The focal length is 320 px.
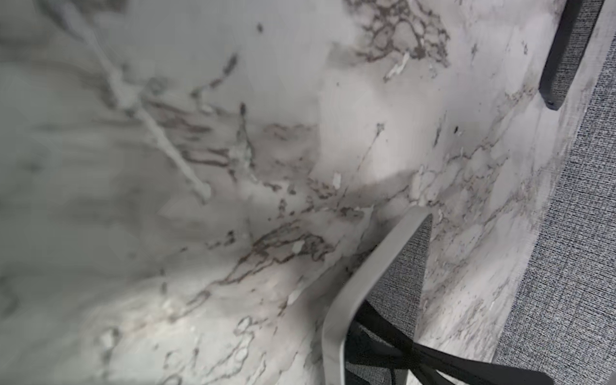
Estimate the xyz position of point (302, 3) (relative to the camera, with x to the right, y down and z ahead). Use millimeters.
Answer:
(0, -41, 82)

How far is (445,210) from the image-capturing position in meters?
0.18

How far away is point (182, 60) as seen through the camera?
0.07 metres

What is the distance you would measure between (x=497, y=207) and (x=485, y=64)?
0.15 meters

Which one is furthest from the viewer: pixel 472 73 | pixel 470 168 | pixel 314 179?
pixel 470 168

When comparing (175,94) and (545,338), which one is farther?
(545,338)

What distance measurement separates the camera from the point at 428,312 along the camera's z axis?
21.1cm

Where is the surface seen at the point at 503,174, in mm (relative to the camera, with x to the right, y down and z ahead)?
(162, -13, 256)

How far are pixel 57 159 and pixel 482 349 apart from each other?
0.54 metres

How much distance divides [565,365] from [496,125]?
636 mm

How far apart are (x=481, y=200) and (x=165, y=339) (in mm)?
226

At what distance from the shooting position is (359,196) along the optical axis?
117mm

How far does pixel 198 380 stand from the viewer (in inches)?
3.36

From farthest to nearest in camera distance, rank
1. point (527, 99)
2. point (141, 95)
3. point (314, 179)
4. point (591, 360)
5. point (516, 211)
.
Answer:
point (591, 360), point (516, 211), point (527, 99), point (314, 179), point (141, 95)

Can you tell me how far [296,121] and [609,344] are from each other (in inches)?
29.87

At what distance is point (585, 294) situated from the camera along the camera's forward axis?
549 millimetres

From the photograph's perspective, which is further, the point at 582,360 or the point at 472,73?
the point at 582,360

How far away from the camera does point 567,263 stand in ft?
1.87

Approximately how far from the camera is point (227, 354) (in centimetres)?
9.1

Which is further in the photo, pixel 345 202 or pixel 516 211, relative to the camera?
pixel 516 211

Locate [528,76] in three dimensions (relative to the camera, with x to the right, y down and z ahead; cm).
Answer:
(16.0, -7.7, 23.0)

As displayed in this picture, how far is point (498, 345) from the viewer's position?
0.59 metres

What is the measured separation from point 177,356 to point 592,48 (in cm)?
52.2
